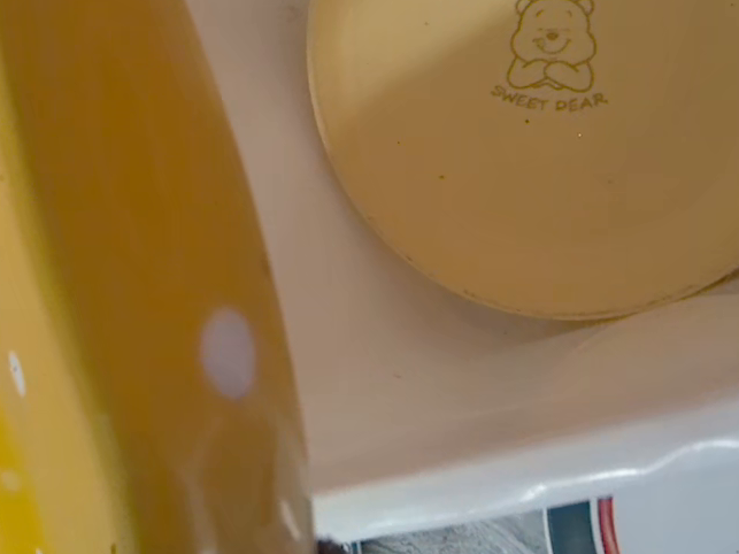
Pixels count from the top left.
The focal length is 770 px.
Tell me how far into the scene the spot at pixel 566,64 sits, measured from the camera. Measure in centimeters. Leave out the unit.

31.7

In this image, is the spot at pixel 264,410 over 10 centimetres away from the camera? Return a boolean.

false

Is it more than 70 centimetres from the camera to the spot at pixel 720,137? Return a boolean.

false

